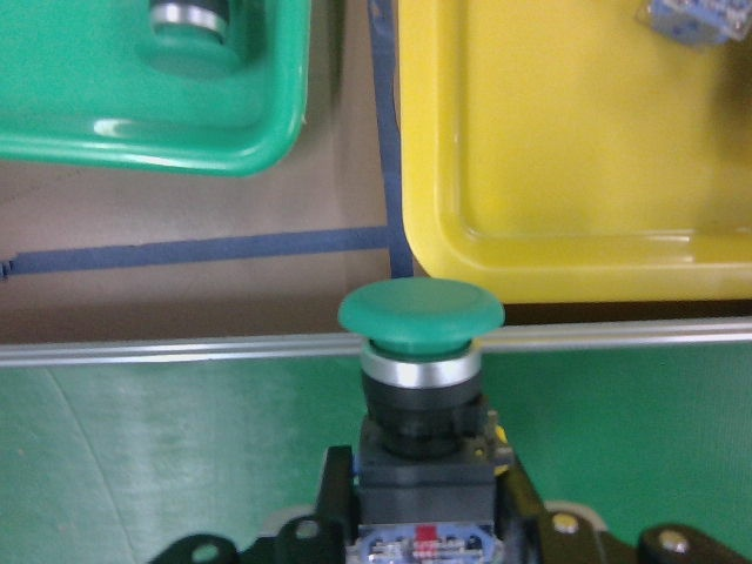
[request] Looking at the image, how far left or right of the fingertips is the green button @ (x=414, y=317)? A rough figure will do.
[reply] Left 3 millimeters
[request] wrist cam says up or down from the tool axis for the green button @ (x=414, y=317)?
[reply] Up
